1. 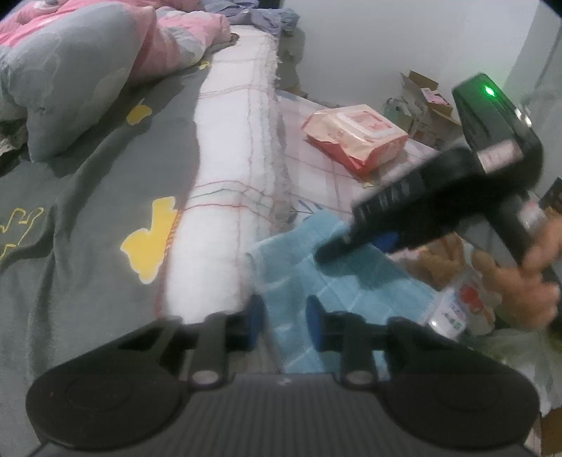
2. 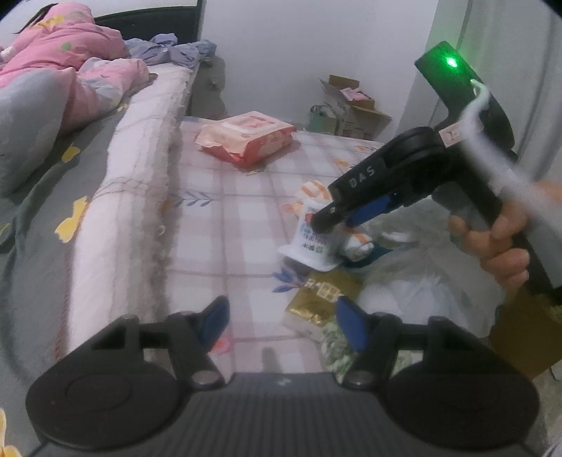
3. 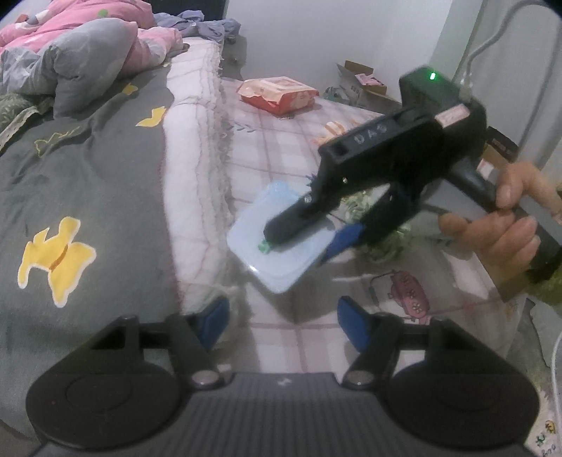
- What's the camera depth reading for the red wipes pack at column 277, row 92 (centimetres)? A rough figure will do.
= 47
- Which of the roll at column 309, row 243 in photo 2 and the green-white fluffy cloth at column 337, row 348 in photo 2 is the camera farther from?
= roll
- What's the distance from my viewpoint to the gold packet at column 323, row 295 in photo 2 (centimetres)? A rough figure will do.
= 23
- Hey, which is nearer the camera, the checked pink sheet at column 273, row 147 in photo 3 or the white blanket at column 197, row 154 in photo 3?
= white blanket
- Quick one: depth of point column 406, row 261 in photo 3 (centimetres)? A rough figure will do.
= 29
